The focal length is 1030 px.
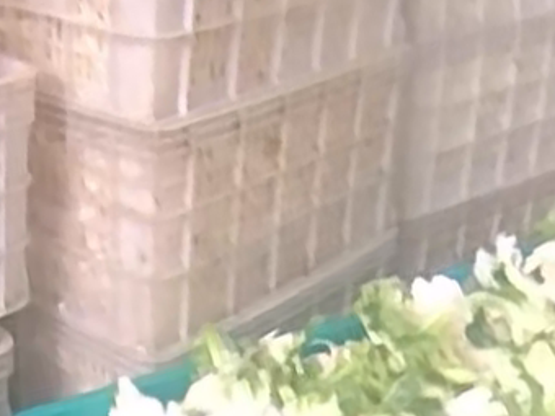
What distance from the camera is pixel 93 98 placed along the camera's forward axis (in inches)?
41.99

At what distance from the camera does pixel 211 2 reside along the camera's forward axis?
1.032 meters

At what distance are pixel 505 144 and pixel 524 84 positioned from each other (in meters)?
0.094

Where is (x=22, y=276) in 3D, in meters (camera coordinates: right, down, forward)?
(-0.272, 0.076, 1.087)

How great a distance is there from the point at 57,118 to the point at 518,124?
78.5cm

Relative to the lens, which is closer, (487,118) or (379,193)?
(379,193)

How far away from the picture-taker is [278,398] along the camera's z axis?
955 millimetres

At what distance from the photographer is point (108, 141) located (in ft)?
3.480

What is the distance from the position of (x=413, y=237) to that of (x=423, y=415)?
21.04 inches

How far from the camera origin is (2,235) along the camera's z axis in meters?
1.055

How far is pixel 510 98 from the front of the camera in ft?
5.253

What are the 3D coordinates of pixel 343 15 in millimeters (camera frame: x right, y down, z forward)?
(79, -236, 1285)

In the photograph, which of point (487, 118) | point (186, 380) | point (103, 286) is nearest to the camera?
point (186, 380)

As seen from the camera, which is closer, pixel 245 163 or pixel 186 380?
pixel 186 380

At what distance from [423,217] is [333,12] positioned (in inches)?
14.58

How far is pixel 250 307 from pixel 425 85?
1.389 feet

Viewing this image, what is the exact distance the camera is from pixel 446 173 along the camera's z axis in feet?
4.991

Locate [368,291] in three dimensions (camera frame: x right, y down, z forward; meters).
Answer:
(0.084, 0.080, 1.067)

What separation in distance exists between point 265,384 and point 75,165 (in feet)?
1.031

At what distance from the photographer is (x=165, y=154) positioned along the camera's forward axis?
3.371 ft

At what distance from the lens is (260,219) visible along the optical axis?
1203 millimetres

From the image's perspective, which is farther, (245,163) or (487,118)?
(487,118)

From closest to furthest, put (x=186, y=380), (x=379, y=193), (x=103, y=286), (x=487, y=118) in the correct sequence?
(x=186, y=380) → (x=103, y=286) → (x=379, y=193) → (x=487, y=118)
